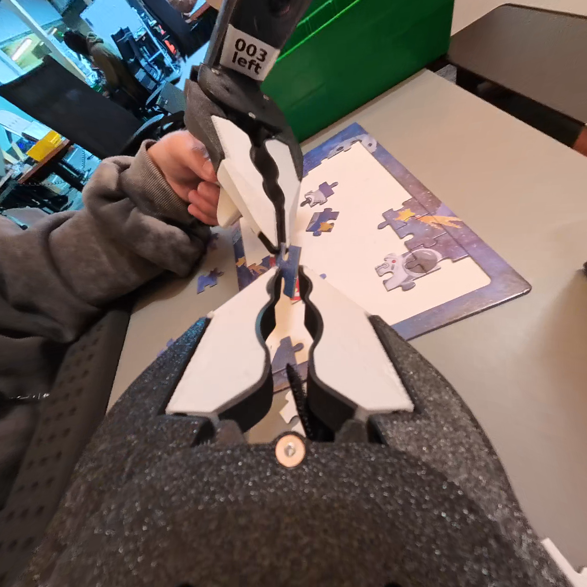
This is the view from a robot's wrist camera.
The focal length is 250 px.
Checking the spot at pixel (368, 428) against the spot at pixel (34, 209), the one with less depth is the spot at pixel (368, 428).
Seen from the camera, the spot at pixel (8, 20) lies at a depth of 4.173m.
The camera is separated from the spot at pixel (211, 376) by 0.072m.
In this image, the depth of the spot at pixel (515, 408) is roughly 0.136m.
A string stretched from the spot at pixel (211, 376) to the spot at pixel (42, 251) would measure 0.375m.
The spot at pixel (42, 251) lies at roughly 0.303m from the camera.
